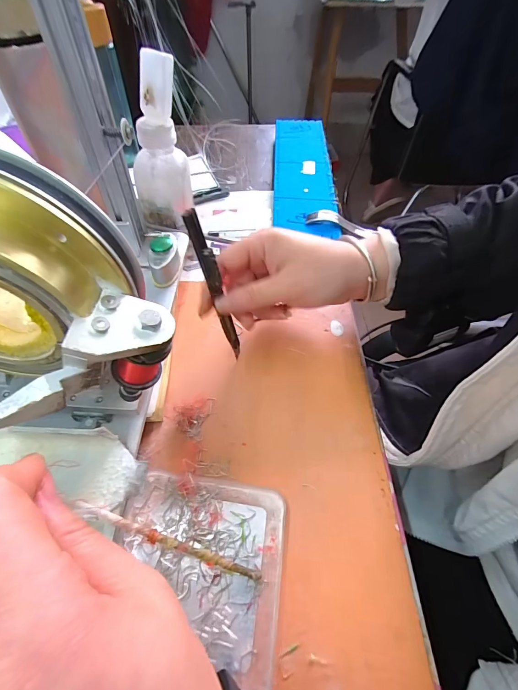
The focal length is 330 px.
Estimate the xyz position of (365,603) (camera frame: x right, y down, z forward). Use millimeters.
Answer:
(62, 152, 201)

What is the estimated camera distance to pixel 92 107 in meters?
0.261

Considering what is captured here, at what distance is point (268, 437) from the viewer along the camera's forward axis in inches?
10.48

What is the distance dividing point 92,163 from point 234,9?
1.434 meters

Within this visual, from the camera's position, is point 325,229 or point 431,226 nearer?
point 431,226

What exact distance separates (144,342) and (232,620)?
0.172 m

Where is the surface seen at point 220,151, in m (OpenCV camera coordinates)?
(-0.066, -0.327, 0.554)

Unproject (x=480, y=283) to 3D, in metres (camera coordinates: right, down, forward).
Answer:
(0.178, -0.051, 0.282)

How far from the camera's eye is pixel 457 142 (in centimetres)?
102.1

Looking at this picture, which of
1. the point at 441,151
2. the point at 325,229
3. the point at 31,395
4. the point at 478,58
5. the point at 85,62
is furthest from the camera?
the point at 441,151

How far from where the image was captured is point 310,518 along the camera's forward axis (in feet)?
0.754

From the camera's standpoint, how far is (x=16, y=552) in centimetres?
7.6

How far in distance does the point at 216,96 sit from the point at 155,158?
1.536 m

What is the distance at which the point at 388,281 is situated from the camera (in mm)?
274

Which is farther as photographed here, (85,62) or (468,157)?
(468,157)

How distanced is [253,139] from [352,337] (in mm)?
458

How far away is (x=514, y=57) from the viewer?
832mm

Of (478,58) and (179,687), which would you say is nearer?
(179,687)

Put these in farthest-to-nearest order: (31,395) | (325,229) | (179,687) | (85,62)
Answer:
1. (325,229)
2. (85,62)
3. (31,395)
4. (179,687)

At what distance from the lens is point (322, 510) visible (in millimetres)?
234

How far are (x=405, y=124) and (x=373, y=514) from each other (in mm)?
1269

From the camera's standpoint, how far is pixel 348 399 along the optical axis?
0.947 feet
